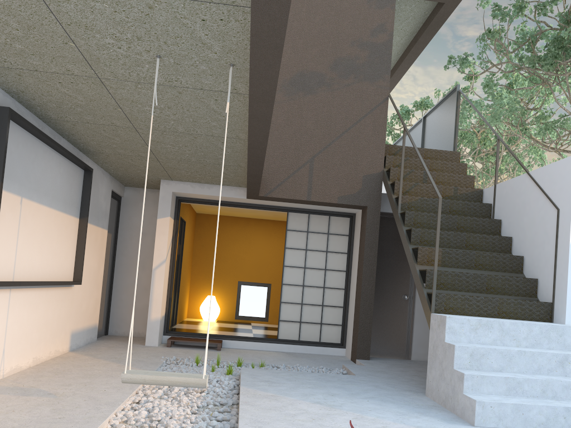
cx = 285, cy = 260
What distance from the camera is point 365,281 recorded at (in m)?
6.35

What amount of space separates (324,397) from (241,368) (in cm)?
126

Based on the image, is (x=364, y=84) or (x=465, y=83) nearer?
(x=364, y=84)

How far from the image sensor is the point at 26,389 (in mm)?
3670

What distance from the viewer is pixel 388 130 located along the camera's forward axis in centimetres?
1333

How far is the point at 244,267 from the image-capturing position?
31.8ft

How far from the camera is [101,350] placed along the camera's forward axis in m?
5.71

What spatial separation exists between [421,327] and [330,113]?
3.12 meters

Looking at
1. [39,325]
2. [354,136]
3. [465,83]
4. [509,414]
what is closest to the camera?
[509,414]

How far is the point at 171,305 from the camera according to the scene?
7327 millimetres

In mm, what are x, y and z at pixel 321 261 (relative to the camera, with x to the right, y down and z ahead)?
(519, 16, 7106)

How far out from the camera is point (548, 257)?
4.63 m

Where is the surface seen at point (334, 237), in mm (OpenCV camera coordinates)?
(707, -339, 7137)

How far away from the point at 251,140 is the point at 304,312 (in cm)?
367

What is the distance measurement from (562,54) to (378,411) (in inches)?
233

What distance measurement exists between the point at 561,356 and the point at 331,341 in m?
3.53

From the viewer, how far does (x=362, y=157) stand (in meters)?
6.42

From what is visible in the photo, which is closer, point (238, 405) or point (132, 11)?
point (132, 11)

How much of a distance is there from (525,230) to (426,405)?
226cm

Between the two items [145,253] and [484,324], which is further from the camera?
[145,253]

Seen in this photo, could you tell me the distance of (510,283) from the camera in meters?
4.73

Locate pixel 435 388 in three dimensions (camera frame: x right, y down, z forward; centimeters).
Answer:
(127, 108, 415)

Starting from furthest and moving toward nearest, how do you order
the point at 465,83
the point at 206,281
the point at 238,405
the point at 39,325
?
1. the point at 465,83
2. the point at 206,281
3. the point at 39,325
4. the point at 238,405
